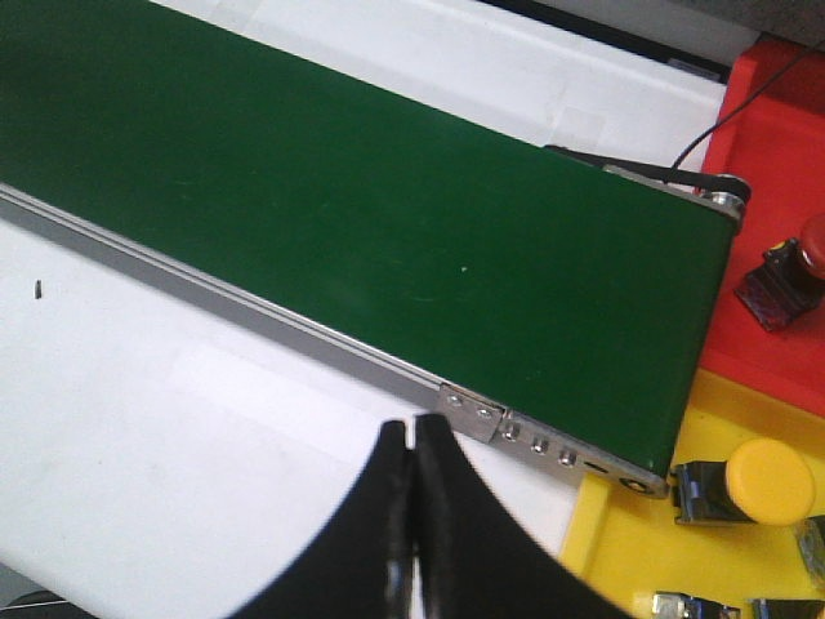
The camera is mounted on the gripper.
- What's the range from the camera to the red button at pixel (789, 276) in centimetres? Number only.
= 35.1
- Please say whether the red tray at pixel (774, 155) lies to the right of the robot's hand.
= Yes
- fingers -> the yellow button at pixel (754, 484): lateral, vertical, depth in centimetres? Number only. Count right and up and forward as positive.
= 14.8, -10.3, 13.0
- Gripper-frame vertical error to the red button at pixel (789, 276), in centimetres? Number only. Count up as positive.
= -4.2
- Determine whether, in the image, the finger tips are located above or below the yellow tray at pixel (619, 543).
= Above
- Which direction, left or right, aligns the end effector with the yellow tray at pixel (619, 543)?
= right
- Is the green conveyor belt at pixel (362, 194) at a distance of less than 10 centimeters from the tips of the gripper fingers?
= No
